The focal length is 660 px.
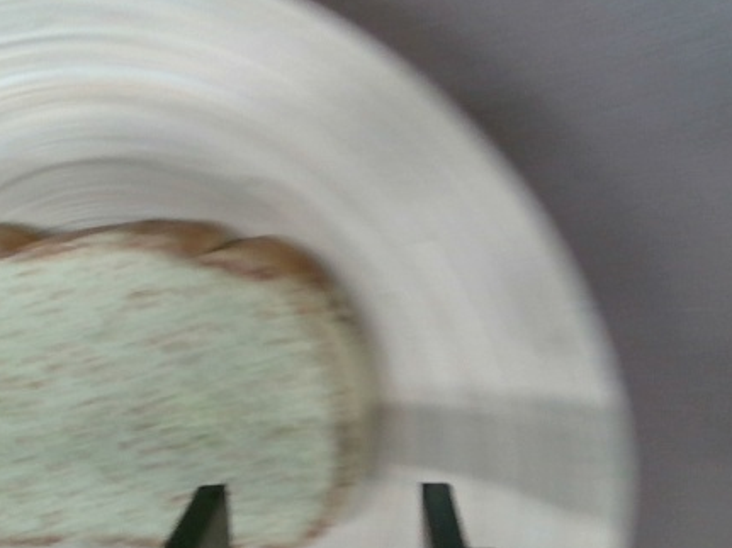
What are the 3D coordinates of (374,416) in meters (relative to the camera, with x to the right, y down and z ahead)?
(0.003, 0.045, 0.207)

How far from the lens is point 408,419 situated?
20.3 centimetres

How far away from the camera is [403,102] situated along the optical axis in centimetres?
16.7

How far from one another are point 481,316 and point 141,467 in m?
0.117

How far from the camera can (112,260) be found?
188 mm

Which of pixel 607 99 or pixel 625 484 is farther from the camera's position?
pixel 625 484

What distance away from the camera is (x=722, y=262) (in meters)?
0.195

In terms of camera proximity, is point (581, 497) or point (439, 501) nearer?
point (439, 501)

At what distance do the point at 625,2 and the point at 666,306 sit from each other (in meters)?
0.090

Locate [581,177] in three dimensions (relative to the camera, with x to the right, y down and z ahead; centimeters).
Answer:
(6.5, -2.9, 19.7)

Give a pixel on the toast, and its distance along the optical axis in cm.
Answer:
(124, 375), 19.8 cm

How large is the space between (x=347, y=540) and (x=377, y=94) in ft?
0.492

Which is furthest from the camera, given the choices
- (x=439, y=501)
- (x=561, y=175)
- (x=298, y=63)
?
(x=561, y=175)

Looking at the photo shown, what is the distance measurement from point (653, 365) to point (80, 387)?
0.179 m

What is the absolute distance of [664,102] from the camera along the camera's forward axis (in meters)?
0.186

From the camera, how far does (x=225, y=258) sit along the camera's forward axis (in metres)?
0.185

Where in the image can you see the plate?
[500, 294]

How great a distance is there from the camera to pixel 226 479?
0.204m

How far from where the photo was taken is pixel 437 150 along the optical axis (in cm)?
16.8
